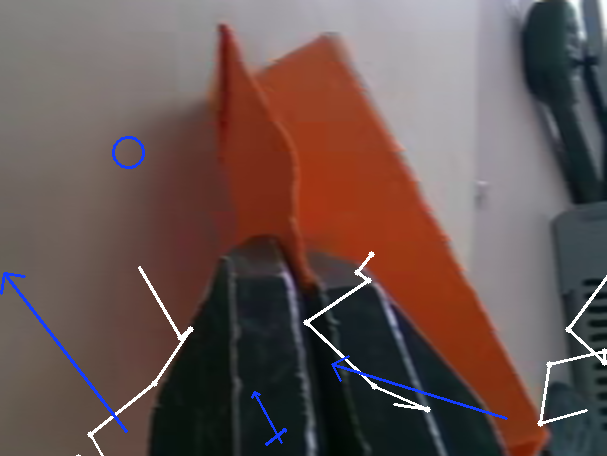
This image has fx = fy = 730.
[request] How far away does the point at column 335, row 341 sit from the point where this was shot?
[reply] ~71 millimetres
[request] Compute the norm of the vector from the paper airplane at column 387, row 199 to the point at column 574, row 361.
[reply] ~428 millimetres
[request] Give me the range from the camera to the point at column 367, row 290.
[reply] ~78 millimetres
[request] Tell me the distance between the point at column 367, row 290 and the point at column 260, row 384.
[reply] ~18 millimetres
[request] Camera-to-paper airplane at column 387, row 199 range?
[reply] ~146 millimetres
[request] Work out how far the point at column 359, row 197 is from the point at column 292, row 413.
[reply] ~87 millimetres
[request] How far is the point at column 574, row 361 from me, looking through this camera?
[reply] ~528 millimetres
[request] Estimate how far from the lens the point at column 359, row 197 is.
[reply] ~146 millimetres
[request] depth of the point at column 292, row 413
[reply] ~63 millimetres
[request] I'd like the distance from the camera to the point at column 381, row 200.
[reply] ~146 millimetres
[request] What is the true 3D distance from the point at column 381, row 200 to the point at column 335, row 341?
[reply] ~78 millimetres
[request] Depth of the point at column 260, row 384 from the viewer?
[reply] ~65 millimetres
